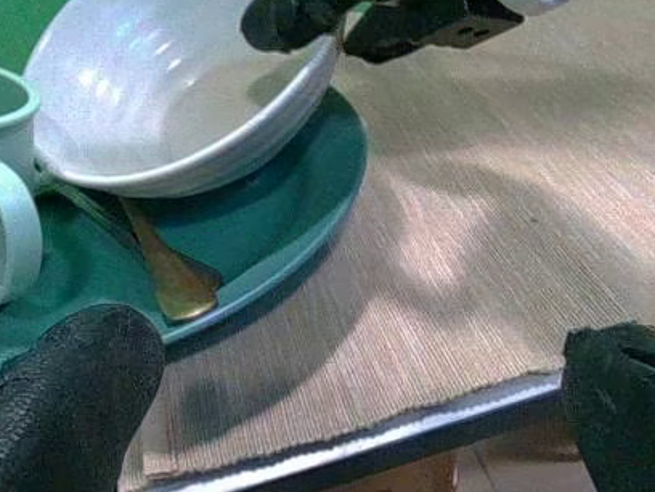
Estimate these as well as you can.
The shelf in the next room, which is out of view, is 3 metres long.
Find the depth of the spot at <161, 269>. Reply in plain English.
Depth: 9.4 inches.

Can you tell if the spot at <71, 176> is closer to the camera than the spot at <286, 436>?
No.

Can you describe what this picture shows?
Black grippers are around a table with a ribbed beige mat, where a tilted white bowl and gold-coloured cutlery rest on a teal plate beside a pale green cup.

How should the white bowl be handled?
Grip the rim gently and keep it steady

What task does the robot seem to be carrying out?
Handling or clearing dishes

Which one is deeper in the image, the spot at <246, 240> or the spot at <95, 381>? Reply in plain English.
The spot at <246, 240>.

Please estimate how far the spot at <44, 132> lies from the spot at <161, 269>. Reply in plain English.
About 3.4 inches.

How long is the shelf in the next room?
The shelf is 3 metres long.

